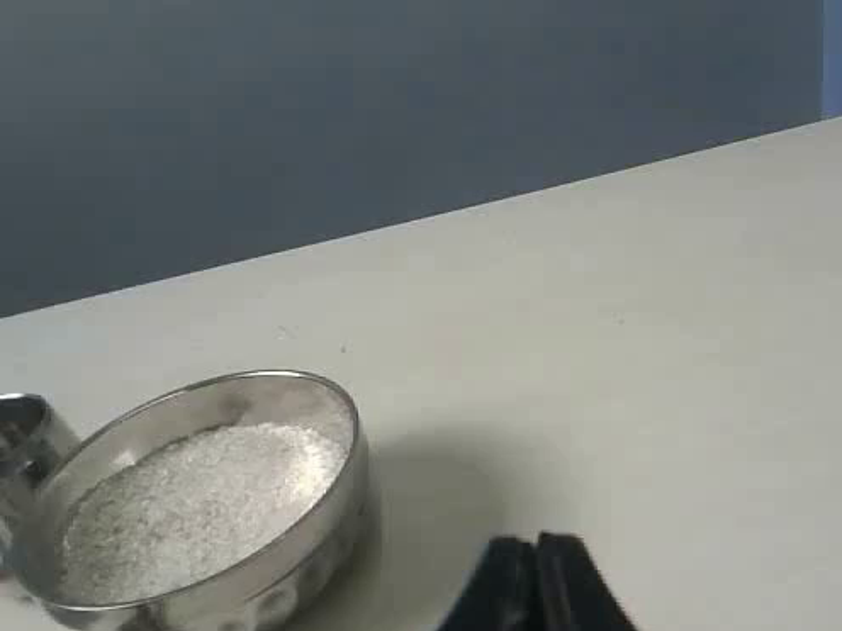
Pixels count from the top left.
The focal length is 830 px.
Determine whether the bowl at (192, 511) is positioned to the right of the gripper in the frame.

nope

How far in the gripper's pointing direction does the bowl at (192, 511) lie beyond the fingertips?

22.6 centimeters

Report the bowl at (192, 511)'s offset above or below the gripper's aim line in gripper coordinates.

down 11.5 centimeters

